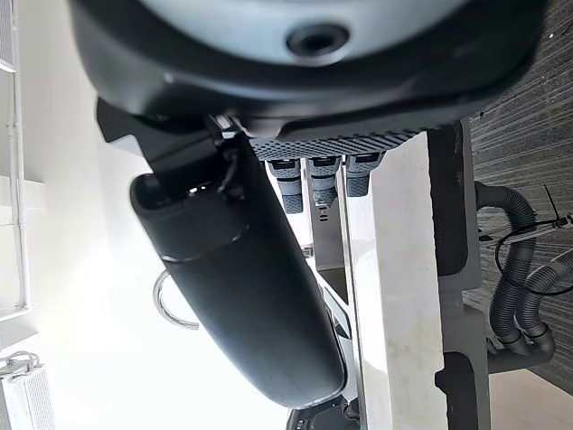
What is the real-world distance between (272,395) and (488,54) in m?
0.09

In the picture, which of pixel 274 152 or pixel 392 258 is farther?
pixel 392 258

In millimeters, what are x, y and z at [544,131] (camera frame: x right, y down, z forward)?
(745, -241, 791)

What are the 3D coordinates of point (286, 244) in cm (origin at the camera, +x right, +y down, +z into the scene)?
(0.0, 0.7, 6.3)

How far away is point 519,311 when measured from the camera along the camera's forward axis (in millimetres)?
567

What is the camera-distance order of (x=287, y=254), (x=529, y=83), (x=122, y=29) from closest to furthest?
(x=122, y=29) → (x=287, y=254) → (x=529, y=83)

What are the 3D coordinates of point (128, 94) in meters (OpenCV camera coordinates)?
(-0.027, -0.021, 0.048)

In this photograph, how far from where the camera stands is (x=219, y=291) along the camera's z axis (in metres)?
0.06

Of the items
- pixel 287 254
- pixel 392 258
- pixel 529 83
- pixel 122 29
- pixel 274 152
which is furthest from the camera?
pixel 529 83

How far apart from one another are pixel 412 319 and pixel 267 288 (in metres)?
0.26

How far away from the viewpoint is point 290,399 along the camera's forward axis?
0.252 ft

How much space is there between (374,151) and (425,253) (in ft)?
0.67

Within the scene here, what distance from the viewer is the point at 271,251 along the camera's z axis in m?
0.06

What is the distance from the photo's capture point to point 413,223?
26.4 cm

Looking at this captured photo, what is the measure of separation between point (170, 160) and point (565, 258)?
28.54 inches

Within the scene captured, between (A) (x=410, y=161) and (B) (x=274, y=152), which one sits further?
(A) (x=410, y=161)

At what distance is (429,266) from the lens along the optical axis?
0.27 metres

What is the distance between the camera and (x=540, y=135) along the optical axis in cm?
80.0

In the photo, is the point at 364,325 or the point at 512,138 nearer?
the point at 364,325

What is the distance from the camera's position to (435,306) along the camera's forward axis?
0.27m

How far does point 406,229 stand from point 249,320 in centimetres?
23.7

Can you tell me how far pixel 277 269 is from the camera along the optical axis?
0.201 feet

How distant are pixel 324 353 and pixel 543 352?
0.77 m
